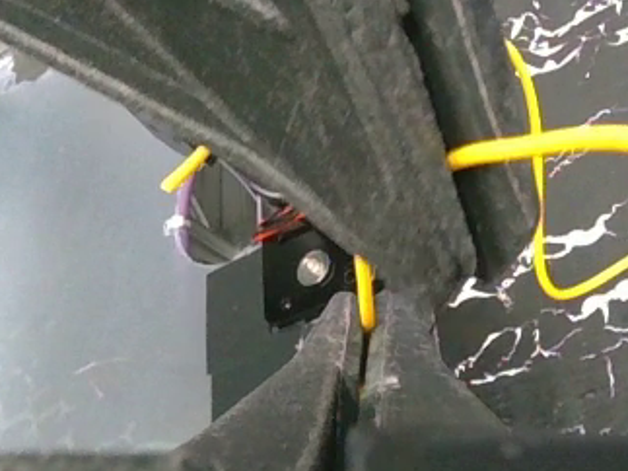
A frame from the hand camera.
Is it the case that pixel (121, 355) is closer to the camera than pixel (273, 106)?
no
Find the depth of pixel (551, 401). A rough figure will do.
34 centimetres or so.
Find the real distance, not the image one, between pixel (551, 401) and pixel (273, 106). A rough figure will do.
About 28 centimetres apart.
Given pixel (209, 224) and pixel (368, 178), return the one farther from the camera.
Pixel (209, 224) is further.
